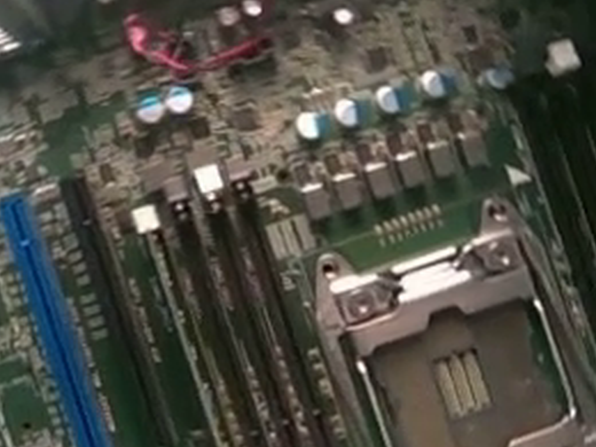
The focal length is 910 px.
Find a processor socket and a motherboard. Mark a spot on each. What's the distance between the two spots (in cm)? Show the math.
Processor socket: at (455, 365), depth ≈ 28.5 cm
Motherboard: at (379, 285), depth ≈ 28.3 cm
Offset across the image ≈ 3.6 cm
Depth offset = 28.5 − 28.3 = 0.2 cm
Total distance = √(offset across the image² + depth offset²) = √(3.6² + 0.2²) = 3.6 cm
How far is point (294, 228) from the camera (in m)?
0.288
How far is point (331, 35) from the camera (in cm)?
28.9
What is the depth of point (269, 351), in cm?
28.1
